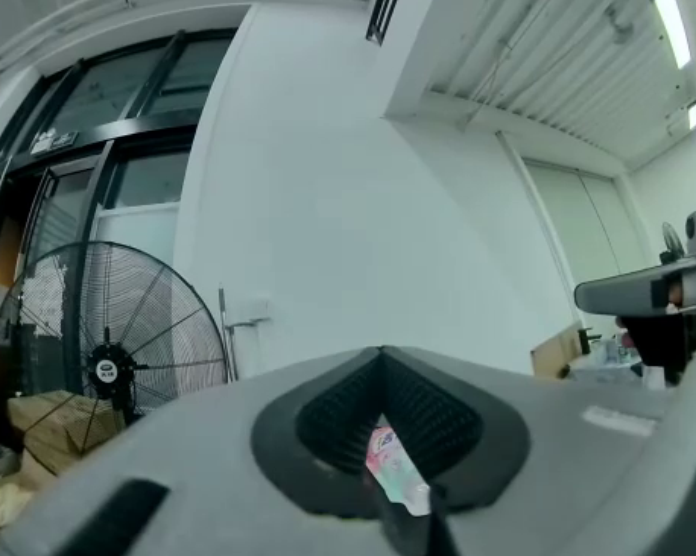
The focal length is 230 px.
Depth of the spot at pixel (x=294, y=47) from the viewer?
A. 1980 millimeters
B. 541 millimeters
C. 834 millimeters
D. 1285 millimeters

D

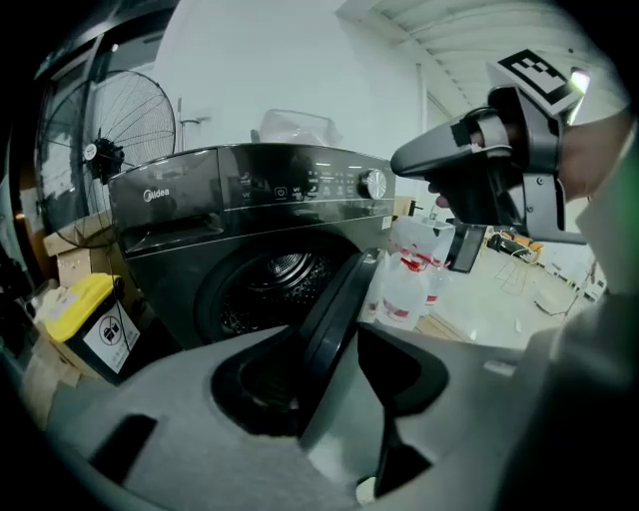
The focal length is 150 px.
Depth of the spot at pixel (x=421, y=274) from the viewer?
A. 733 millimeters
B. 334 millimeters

A

